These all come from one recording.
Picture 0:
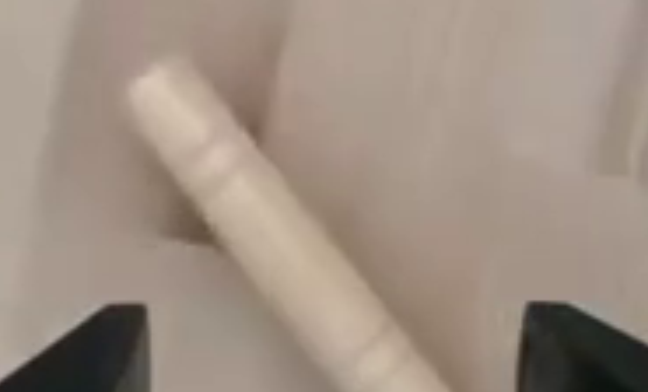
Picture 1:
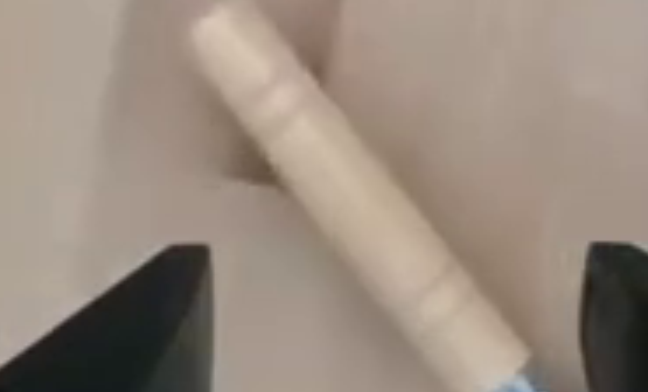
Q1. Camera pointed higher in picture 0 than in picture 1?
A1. yes

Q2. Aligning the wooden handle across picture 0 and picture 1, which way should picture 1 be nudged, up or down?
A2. down

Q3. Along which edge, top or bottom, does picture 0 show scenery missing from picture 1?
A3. top

